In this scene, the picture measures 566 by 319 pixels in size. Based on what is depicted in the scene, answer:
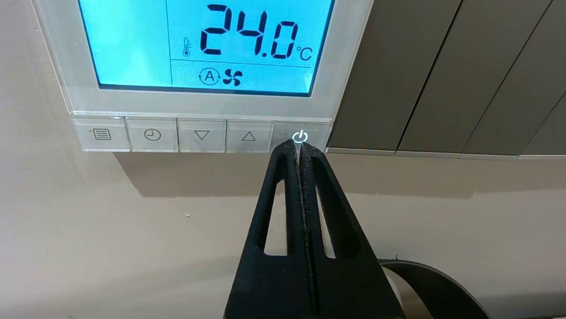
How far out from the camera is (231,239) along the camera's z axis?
193 mm

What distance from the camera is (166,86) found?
4.11 inches

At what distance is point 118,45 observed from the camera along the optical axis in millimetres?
94

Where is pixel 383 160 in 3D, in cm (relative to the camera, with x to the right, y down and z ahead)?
(4.8, 0.0, 16.6)

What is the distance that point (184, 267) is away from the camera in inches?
8.09

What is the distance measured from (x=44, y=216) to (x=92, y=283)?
6.7cm

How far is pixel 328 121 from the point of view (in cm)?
12.3

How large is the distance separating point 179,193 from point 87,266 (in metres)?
0.084

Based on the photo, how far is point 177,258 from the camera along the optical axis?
0.198m

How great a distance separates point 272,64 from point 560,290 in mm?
360

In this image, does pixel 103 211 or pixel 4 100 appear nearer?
pixel 4 100

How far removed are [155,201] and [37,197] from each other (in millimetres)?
52

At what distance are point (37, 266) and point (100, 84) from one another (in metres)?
0.145

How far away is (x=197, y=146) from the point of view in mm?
121

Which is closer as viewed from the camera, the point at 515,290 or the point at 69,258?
the point at 69,258

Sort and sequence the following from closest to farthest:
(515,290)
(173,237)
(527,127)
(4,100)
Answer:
1. (4,100)
2. (527,127)
3. (173,237)
4. (515,290)

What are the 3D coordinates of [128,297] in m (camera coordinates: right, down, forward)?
(-0.103, 0.091, 0.220)

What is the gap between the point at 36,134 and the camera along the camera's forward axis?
129 millimetres

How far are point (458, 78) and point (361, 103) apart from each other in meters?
0.034

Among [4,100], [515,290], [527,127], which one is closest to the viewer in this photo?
[4,100]

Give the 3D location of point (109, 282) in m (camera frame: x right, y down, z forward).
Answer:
(-0.108, 0.077, 0.207)

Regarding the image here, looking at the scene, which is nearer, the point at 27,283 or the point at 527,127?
the point at 527,127

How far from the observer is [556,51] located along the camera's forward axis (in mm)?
120
